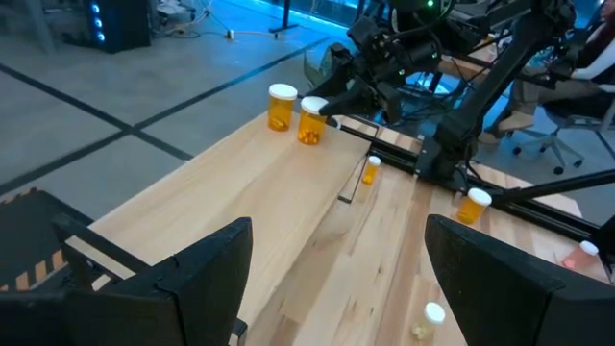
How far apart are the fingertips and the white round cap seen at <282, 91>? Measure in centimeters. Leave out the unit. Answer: 42.0
